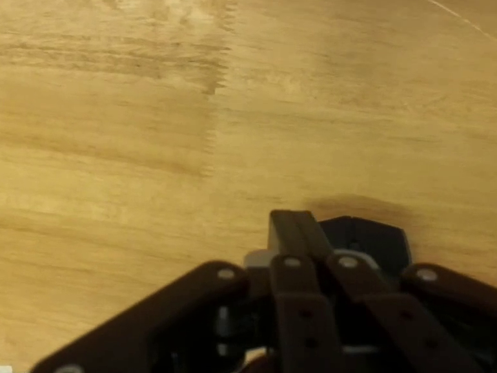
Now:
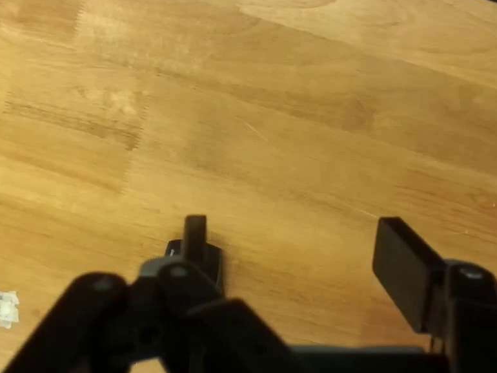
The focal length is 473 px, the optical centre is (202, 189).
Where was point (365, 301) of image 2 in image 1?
out of view
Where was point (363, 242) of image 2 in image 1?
out of view
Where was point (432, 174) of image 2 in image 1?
out of view
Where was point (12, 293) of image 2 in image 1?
out of view
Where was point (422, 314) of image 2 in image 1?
on the gripper
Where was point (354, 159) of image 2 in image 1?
out of view
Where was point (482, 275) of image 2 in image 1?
on the gripper
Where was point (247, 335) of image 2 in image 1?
on the gripper
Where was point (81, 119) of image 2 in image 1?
[116, 52]
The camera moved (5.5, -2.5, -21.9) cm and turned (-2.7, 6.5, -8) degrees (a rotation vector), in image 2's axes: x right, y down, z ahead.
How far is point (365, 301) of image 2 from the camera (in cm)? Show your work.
Same point in image 1: out of view, so can't triangulate
Depth by eye ≈ 49.1 cm
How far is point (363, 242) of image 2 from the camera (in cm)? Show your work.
Same point in image 1: out of view, so can't triangulate
Depth by eye ≈ 47.9 cm
